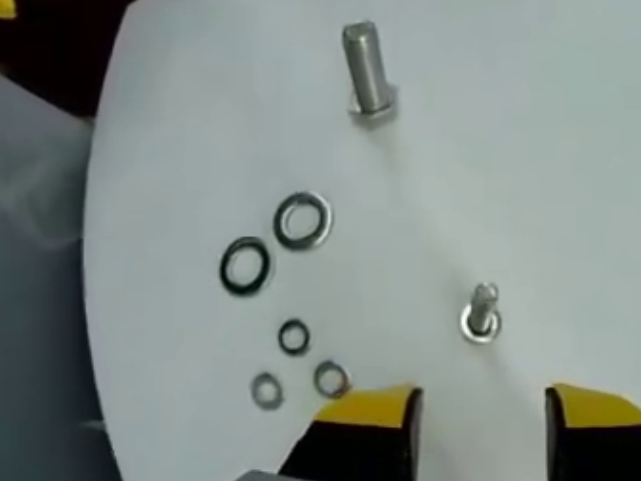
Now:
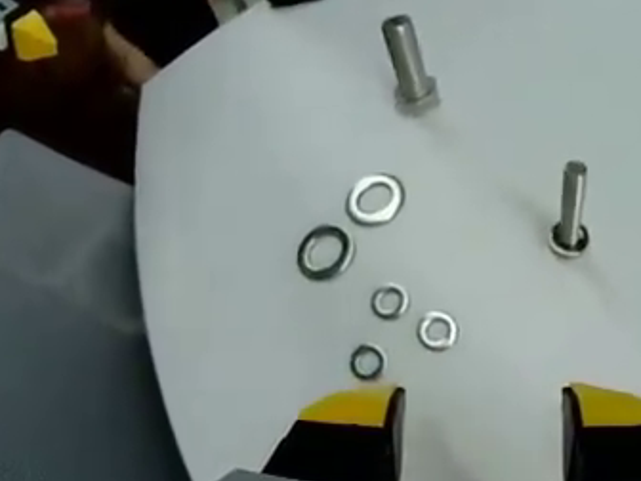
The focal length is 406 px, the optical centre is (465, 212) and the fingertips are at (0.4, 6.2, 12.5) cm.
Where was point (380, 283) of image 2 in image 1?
[291, 314]
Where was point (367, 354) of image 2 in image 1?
[268, 383]
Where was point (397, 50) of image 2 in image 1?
[356, 60]
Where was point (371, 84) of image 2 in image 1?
[331, 80]
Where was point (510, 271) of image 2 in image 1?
[417, 337]
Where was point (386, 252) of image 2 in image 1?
[304, 280]
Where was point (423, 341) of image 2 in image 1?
[319, 387]
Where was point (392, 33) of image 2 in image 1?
[352, 42]
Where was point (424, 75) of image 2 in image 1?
[384, 85]
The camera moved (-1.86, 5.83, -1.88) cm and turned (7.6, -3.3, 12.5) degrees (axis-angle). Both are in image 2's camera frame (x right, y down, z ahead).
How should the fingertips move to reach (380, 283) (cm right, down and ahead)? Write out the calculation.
Match in image 1: (291, 314)
Lens distortion: too large to triangulate
Depth by eye ≈ 20.4 cm
Right of the camera = (x - centre x) × depth / focal length = (380 - 465) × 20.4 / 406 = -4.3 cm
Down from the camera = (y - centre y) × depth / focal length = (283 - 212) × 20.4 / 406 = 3.6 cm
Offset = (right, down, depth) - fingertips = (-4.3, 3.6, 20.4) - (0.4, 6.2, 12.5) = (-4.7, -2.6, 7.9) cm
Would the fingertips close on that exact spot? no
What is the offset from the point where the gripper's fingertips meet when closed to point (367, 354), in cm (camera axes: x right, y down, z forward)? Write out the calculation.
Match in image 1: (268, 383)
Lens distortion: too large to triangulate
Depth by eye ≈ 18.3 cm
Right of the camera ≈ -4.7 cm
Down from the camera ≈ 6.8 cm
Offset = (right, down, depth) - fingertips = (-4.7, 6.8, 18.3) - (0.4, 6.2, 12.5) = (-5.1, 0.6, 5.8) cm
Would the fingertips close on that exact spot? no
